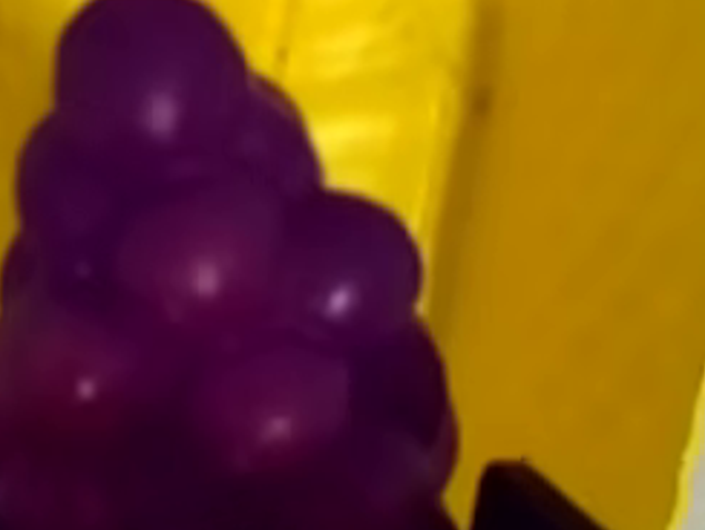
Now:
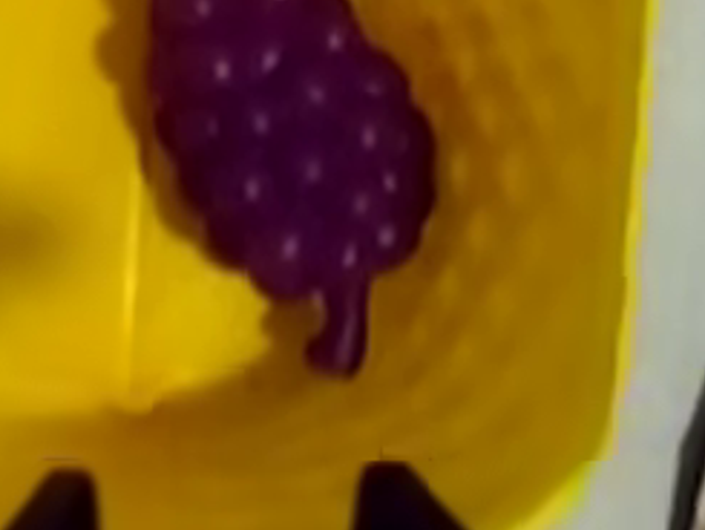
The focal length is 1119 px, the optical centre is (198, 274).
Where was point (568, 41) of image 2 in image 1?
[661, 247]
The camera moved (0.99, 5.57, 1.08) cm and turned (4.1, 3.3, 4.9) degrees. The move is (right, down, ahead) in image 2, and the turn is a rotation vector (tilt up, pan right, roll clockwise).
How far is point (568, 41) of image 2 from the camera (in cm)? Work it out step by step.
Match in image 1: (661, 247)
Lens distortion: too large to triangulate
Estimated depth ≈ 24.0 cm
